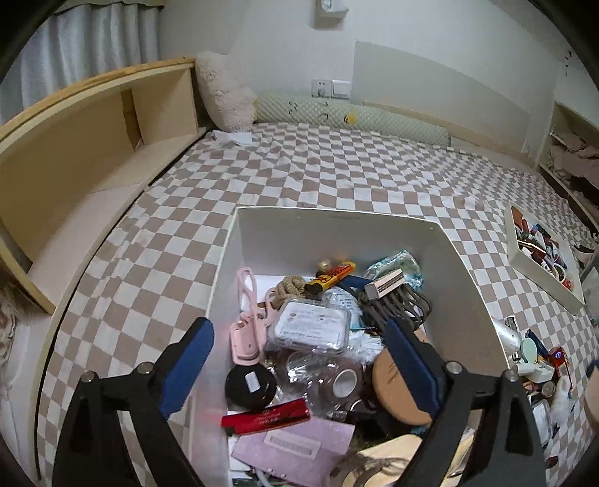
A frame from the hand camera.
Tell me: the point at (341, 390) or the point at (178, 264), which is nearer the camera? point at (341, 390)
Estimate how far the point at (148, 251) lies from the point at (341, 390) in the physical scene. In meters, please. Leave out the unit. 0.349
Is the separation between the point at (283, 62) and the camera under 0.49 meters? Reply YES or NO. NO
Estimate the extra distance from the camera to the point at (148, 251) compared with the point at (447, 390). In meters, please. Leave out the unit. 0.269
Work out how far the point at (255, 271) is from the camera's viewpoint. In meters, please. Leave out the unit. 0.321
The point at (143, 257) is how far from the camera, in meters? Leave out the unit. 0.318
